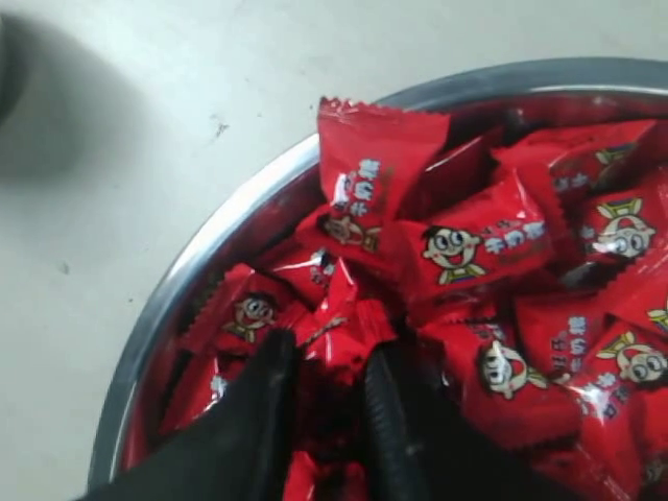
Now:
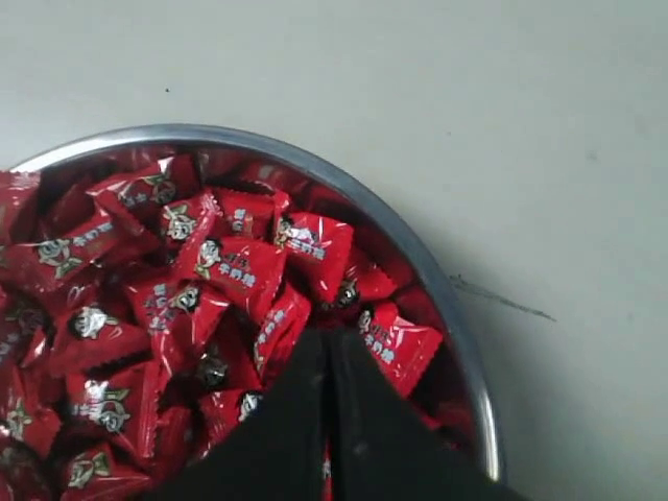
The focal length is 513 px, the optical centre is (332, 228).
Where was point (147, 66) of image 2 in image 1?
out of view
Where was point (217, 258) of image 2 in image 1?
out of view
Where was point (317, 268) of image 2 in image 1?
out of view
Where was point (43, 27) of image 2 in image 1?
out of view
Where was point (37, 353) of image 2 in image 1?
hidden
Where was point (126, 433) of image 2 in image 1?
out of view
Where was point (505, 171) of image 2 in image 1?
out of view
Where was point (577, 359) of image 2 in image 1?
out of view
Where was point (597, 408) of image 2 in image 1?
out of view
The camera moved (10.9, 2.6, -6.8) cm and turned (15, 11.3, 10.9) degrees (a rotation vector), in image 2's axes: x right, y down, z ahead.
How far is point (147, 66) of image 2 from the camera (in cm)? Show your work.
Same point in image 1: out of view, so can't triangulate
Estimated depth ≈ 25.7 cm
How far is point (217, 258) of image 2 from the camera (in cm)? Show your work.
Same point in image 1: out of view, so can't triangulate
Estimated depth ≈ 19.0 cm
